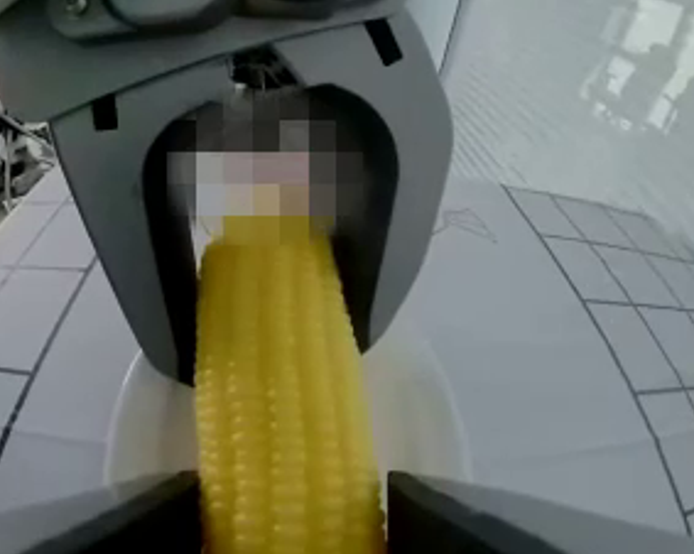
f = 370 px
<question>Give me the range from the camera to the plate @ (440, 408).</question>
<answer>14.5 centimetres.</answer>
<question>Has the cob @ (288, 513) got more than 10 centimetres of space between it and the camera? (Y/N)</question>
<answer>N.</answer>
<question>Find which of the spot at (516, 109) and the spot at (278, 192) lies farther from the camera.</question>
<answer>The spot at (516, 109).</answer>
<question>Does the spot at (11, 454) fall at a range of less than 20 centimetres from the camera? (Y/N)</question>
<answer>Y.</answer>
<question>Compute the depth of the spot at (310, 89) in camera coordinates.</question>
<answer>10.2 centimetres.</answer>
